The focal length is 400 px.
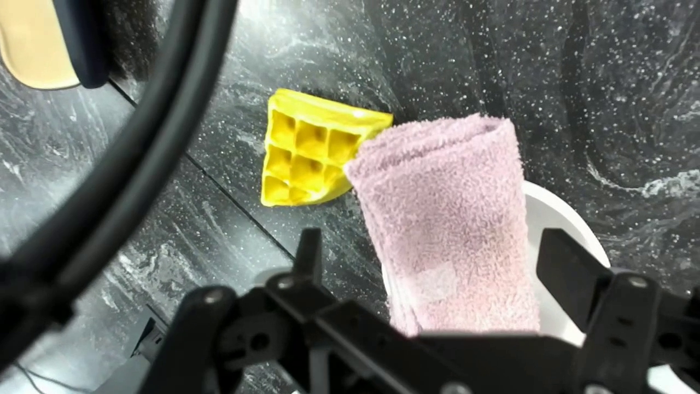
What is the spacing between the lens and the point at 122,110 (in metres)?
0.37

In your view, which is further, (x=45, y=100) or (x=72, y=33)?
(x=45, y=100)

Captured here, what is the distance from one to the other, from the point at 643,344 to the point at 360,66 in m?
0.21

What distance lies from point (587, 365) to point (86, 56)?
14.44 inches

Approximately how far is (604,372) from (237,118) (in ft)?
0.96

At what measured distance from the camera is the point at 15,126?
0.47 meters

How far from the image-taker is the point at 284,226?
13.13 inches

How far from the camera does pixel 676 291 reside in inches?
8.65

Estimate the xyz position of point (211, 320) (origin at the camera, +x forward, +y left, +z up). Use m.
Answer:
(0.097, 0.034, -0.030)

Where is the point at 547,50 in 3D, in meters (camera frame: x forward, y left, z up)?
(0.207, -0.100, 0.077)

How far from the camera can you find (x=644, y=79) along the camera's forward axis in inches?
7.65

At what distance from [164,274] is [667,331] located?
0.44m

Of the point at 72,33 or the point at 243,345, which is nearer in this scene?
the point at 243,345

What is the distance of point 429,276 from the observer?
0.17 meters

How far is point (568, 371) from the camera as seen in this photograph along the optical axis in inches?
3.05

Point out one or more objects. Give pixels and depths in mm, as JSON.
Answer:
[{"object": "soft pink terry towel", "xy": [448, 218], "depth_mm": 157}, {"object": "gridded yellow waffle wedge", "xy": [306, 152], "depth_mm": 254}]

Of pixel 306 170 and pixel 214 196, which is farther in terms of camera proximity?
pixel 214 196

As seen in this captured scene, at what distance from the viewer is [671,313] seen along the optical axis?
111 mm
